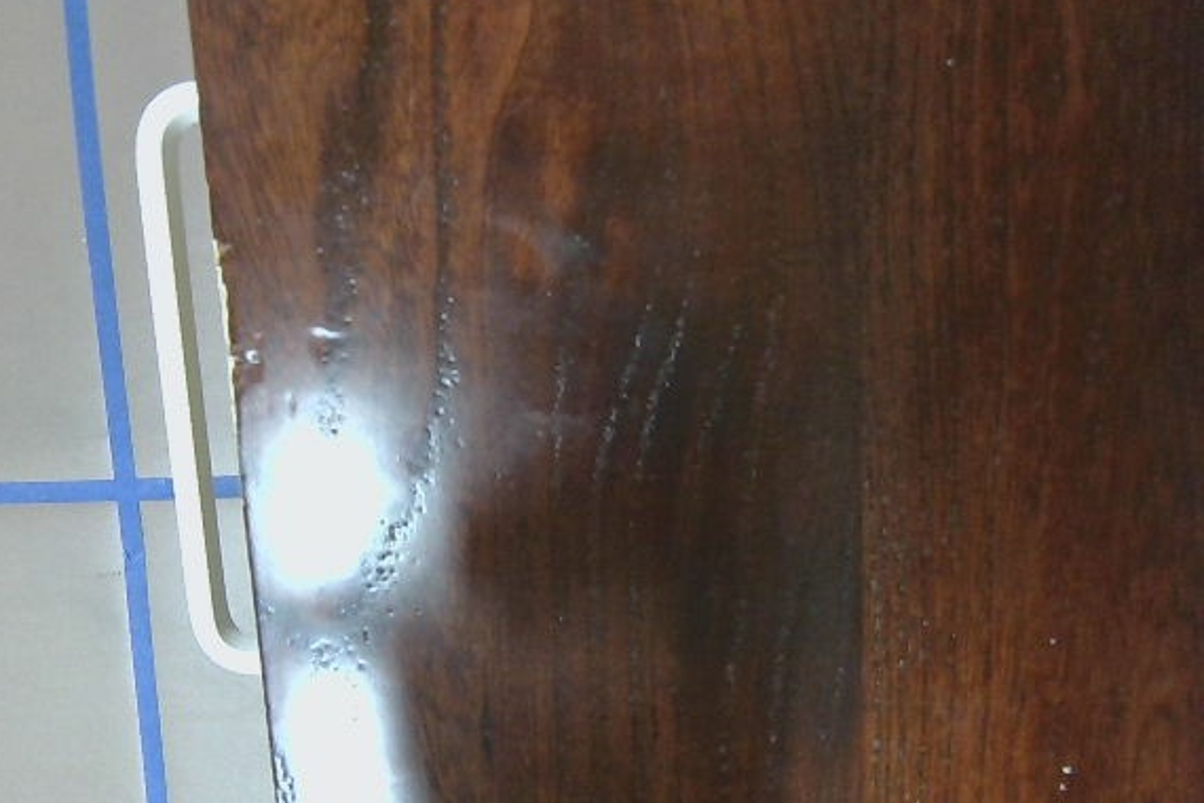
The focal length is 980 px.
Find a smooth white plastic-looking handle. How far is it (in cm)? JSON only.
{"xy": [174, 110], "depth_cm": 26.4}
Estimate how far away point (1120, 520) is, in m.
0.227
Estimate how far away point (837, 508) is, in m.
0.228
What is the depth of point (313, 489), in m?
0.231
